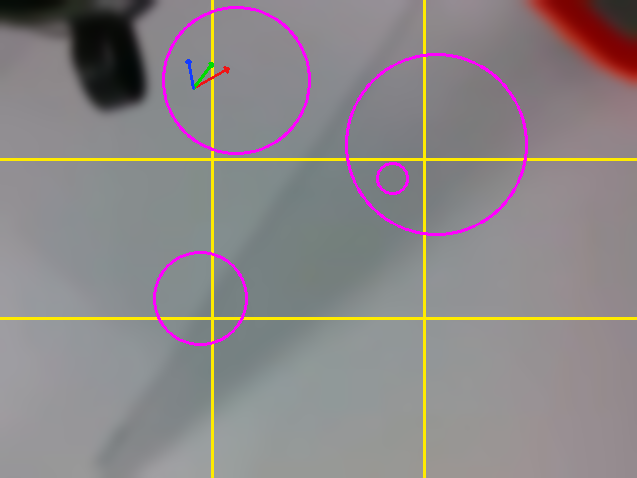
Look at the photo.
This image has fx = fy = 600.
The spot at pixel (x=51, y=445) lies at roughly 78.6 cm from the camera.
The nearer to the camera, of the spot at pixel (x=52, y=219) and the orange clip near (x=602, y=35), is the orange clip near (x=602, y=35).
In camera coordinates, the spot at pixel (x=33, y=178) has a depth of 78.5 cm.
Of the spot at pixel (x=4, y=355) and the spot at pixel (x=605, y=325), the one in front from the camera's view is the spot at pixel (x=605, y=325).
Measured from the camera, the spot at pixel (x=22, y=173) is 78.3 cm away.
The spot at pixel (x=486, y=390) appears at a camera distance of 37.8 cm.
